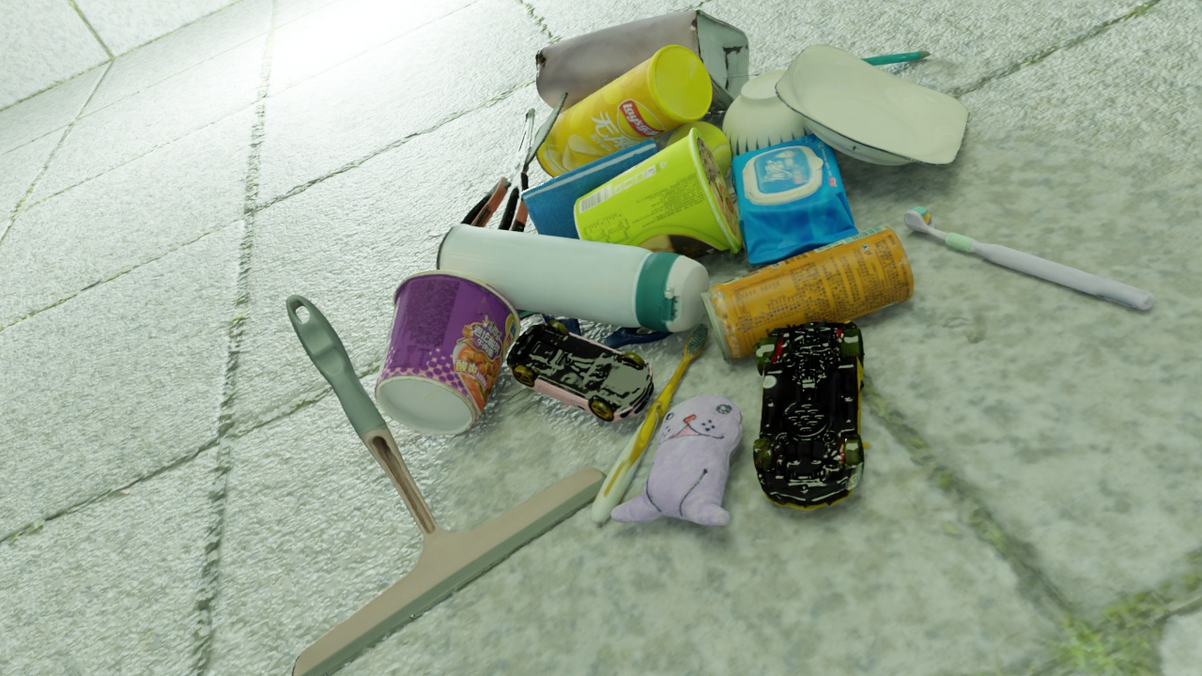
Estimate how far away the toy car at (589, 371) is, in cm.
65.6
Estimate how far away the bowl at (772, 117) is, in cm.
84.1
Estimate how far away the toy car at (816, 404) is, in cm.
56.2
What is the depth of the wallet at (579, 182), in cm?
81.5
